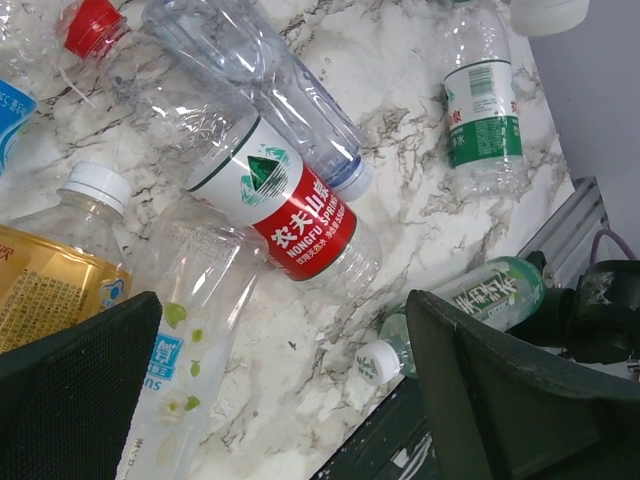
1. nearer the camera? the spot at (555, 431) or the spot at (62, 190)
The spot at (555, 431), by the look of it.
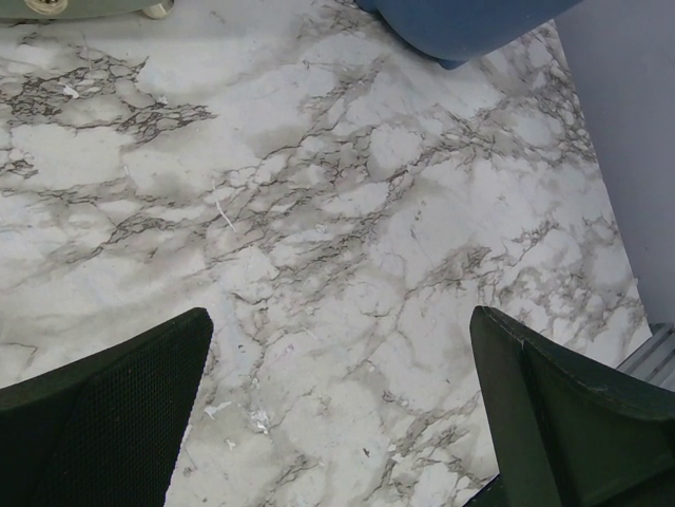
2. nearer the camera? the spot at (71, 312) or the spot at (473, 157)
The spot at (71, 312), by the look of it.
